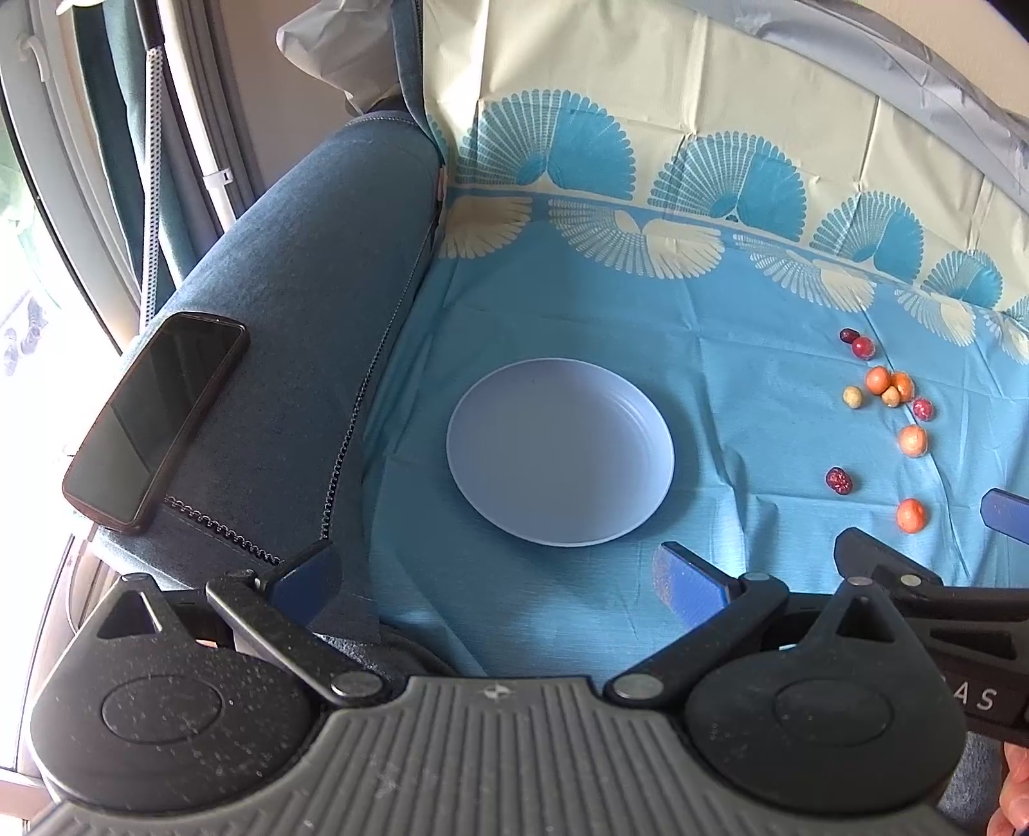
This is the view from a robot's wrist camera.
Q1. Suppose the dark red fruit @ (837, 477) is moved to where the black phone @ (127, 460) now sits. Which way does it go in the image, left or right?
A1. left

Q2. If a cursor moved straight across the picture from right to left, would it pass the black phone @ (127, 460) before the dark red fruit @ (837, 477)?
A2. no

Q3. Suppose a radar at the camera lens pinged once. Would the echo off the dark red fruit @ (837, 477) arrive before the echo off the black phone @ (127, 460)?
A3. no

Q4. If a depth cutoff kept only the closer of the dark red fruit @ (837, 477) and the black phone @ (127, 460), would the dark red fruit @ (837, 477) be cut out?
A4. yes

